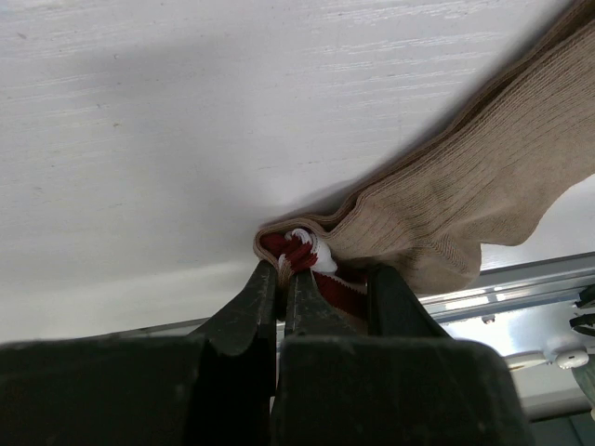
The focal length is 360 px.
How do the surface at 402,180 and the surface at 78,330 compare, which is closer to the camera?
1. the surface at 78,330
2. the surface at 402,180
2
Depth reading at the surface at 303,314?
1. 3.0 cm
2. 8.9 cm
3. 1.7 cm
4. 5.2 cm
2
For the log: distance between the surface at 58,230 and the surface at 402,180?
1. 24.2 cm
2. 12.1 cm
2
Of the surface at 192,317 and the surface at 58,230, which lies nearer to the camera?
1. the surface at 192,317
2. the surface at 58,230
2
